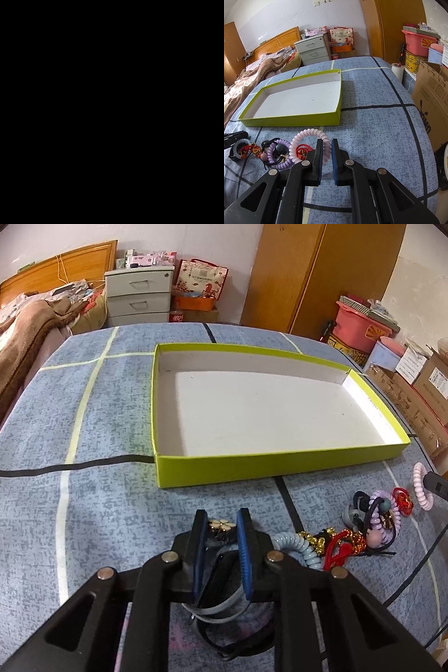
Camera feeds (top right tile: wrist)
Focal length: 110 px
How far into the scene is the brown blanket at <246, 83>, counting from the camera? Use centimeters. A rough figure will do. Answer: About 84 cm.
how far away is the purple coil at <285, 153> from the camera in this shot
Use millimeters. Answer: It's roughly 146 mm from the lens.
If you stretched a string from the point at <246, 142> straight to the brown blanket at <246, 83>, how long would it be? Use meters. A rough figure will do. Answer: Somewhere around 1.11 m.
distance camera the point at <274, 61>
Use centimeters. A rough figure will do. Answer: 105 cm.
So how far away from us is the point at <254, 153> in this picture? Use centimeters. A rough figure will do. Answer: I'd estimate 15 cm.
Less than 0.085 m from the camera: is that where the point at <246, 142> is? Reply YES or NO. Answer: NO
